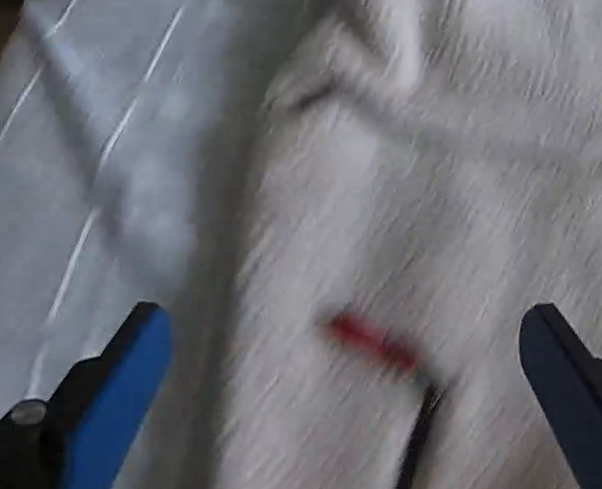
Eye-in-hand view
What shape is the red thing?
It is short and elongated, like a small stick.

Which one's further back, the spot at [101, 148] or the spot at [247, 273]?
The spot at [101, 148].

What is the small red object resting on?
It is resting on the pale, fuzzy-looking fabric.

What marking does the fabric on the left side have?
It has thin white lines running along it.

distance from camera to the light blue striped cover at [140, 9]?
0.268 meters.

Measure the spot at [527, 170] to the light blue striped cover at [140, 9], straight line.
0.247 meters.

